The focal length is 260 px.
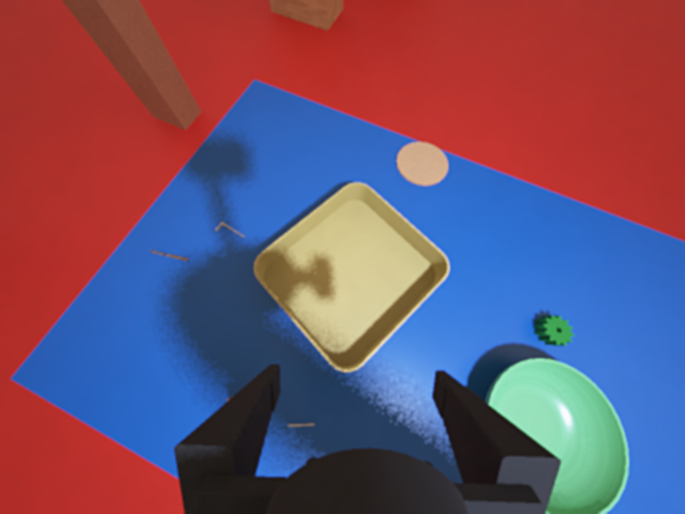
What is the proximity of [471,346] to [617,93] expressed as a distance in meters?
2.068

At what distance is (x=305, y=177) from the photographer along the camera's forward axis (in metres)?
0.467

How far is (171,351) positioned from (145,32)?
4.067ft

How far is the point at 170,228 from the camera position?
426 millimetres

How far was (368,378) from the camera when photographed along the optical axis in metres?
0.361

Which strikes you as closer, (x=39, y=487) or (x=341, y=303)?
(x=341, y=303)

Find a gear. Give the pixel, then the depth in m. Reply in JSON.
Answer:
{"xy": [553, 331], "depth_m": 0.369}

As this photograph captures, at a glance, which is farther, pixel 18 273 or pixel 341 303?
pixel 18 273

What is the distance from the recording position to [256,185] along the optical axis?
45.8 centimetres

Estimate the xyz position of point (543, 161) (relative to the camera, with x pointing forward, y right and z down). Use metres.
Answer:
(1.305, 1.015, -0.482)

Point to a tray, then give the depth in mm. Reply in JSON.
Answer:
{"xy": [351, 275], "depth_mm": 406}

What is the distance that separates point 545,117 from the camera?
55.28 inches

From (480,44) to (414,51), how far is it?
1.402 ft

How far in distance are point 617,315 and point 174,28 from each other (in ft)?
7.655

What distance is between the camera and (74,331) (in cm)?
36.9

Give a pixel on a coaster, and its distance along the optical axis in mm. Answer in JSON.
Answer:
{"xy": [422, 163], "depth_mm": 479}

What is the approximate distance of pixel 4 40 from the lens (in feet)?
4.810

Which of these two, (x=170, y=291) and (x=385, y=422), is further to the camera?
(x=170, y=291)

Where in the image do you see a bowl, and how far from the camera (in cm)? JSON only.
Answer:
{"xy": [567, 431], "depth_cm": 34.2}

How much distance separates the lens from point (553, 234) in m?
0.444

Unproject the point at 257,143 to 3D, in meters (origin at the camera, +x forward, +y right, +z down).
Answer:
(0.488, -0.160, -0.213)
